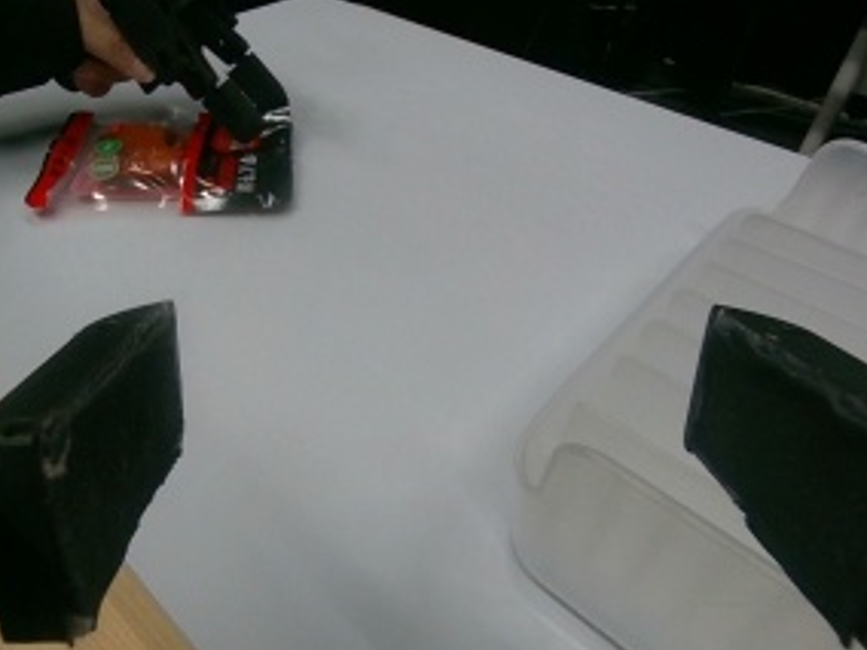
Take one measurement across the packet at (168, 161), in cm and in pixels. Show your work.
True span ≈ 15.3 cm
Endpoints: (47, 161), (291, 161)
Apparent span = 291 − 47 = 244 px
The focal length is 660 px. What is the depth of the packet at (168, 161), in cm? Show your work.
Distance = focal length × true span / apparent span = 660 × 15.3 / 244 = 41.4 cm
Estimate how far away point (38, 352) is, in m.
0.318
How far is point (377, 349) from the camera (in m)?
0.322
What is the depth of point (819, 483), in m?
0.074
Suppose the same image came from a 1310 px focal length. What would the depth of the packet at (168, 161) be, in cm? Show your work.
Distance = focal length × true span / apparent span = 1310 × 15.3 / 244 = 82.1 cm
